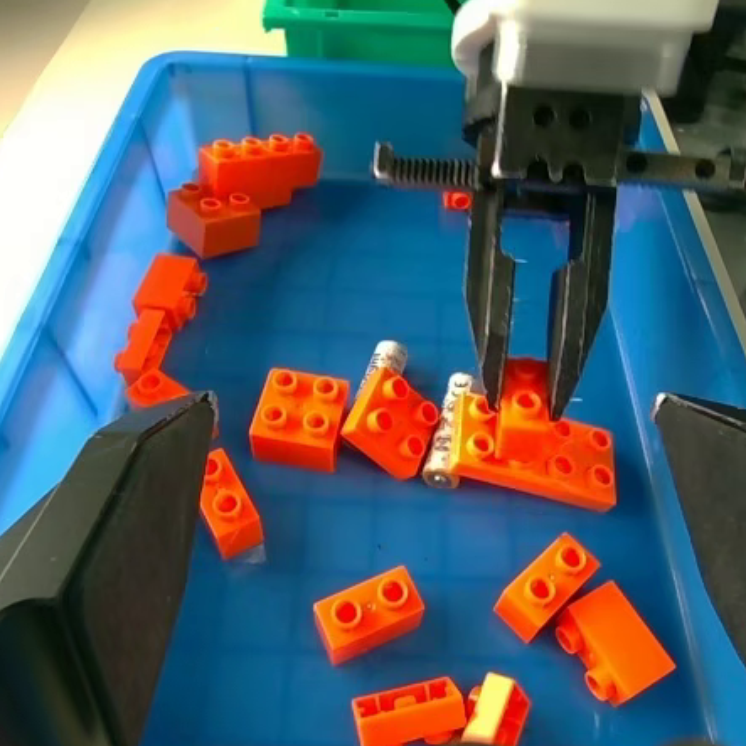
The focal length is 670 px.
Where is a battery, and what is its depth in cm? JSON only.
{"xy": [438, 474], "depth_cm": 21.9}
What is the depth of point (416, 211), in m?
0.312
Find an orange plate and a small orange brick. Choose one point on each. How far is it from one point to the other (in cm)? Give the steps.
Orange plate: pixel (378, 608), depth ~ 18.5 cm
Small orange brick: pixel (389, 423), depth ~ 21.9 cm
Difference across the image ~ 5.0 cm
Depth difference = 21.9 - 18.5 = 3.4 cm
Straight-line distance = sqrt(difference across the image**2 + depth difference**2) = sqrt(5.0**2 + 3.4**2) = 6.0 cm
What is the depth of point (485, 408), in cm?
22.2
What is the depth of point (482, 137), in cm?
18.5
